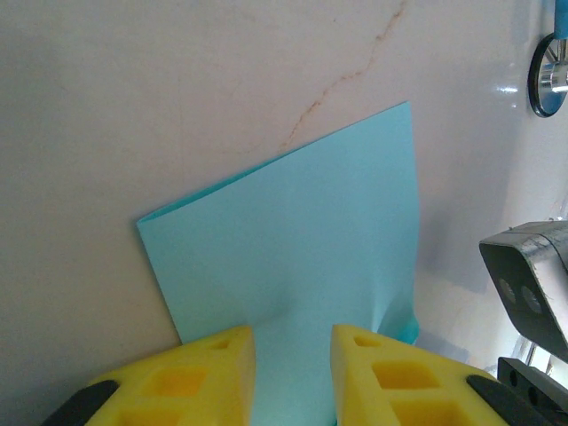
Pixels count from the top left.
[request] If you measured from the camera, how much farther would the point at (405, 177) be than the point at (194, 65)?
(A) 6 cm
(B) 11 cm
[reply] A
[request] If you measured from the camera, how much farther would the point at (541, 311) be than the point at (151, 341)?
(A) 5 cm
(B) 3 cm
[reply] A
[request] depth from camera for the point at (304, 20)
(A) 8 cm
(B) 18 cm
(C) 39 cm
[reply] A
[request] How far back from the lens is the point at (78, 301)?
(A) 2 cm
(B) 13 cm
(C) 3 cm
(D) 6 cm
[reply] D
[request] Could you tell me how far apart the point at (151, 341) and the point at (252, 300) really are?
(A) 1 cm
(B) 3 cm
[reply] B
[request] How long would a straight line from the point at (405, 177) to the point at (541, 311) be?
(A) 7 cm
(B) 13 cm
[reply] A
